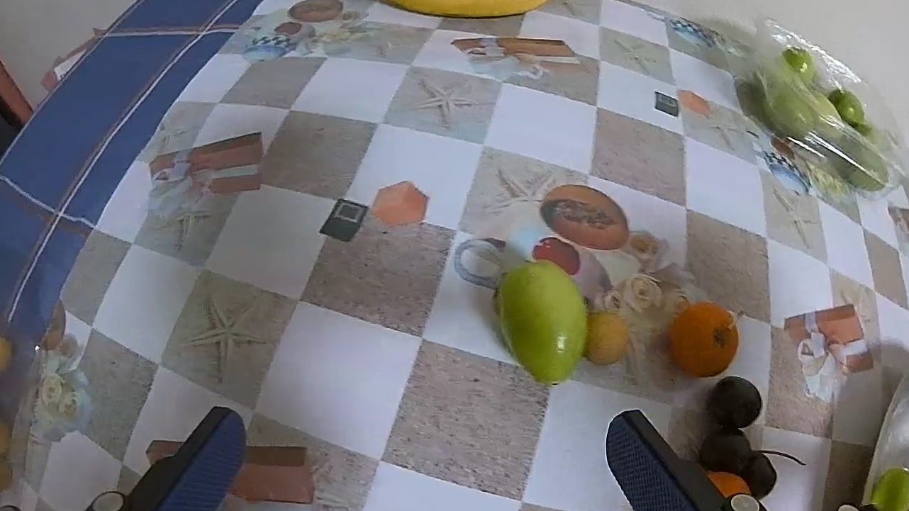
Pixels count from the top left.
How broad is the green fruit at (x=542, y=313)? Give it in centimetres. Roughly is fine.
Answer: 4 centimetres
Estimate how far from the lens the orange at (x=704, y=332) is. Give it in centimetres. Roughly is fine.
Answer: 17 centimetres
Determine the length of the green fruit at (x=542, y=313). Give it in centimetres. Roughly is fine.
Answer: 5 centimetres
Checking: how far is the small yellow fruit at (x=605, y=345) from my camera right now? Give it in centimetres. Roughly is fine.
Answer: 18 centimetres
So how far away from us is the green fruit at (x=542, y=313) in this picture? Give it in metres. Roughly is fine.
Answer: 0.17 metres
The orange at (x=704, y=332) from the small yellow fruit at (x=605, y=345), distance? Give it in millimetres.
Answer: 50 millimetres
